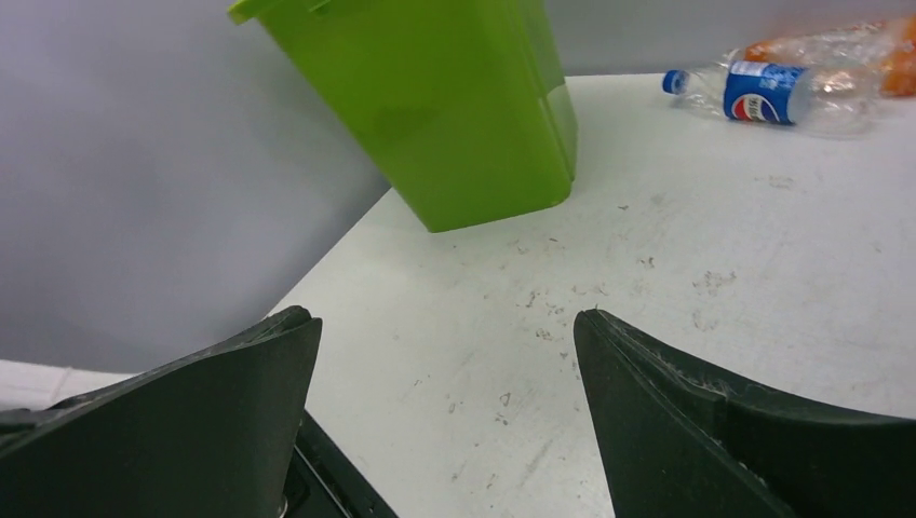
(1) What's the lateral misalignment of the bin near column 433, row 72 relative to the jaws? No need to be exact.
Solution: The sideways correction needed to align the end effector with the bin near column 433, row 72 is 2cm to the left.
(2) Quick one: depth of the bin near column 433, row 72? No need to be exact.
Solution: In this image, the depth of the bin near column 433, row 72 is roughly 50cm.
